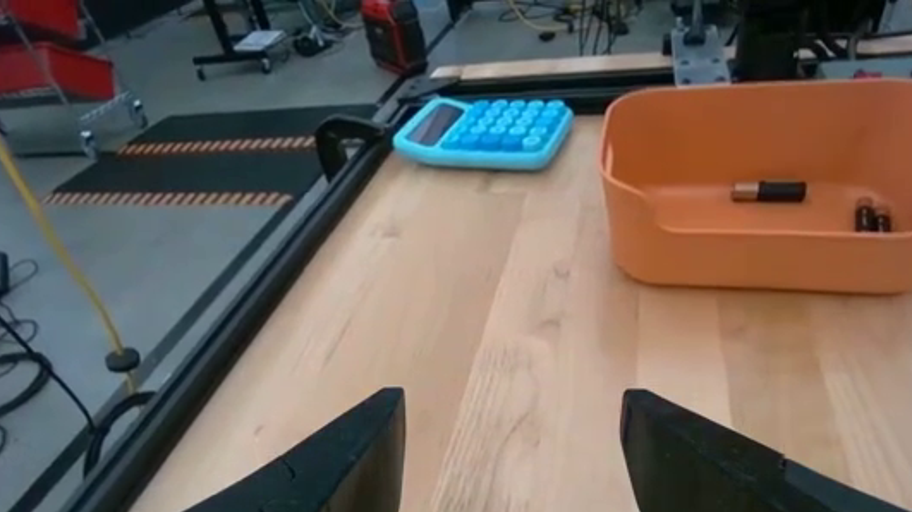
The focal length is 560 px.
The TCP must translate sideways to align with the orange tray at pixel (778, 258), by 6 in right.
Horizontally, the black frame rail is offset from the gripper to the left.
